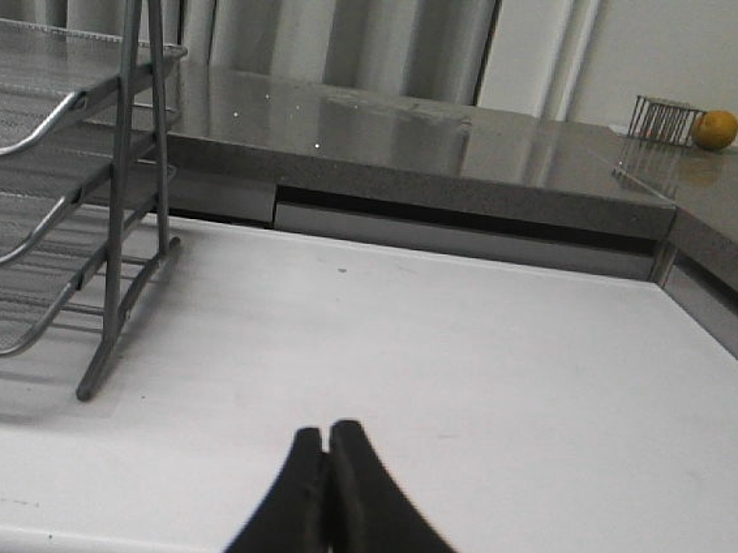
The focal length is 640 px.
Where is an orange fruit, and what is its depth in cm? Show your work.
Position in the image: (712, 131)
Edges: (714, 111), (714, 149)
Size in pixels = 149 − 111 = 38 px
Real size ≈ 6.4 cm
Distance = focal length × real size ÷ size in pixels = 640 × 6.4 ÷ 38 = 107.8 cm
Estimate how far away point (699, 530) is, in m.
0.396
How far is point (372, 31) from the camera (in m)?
1.181
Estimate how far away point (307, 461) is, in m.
0.097
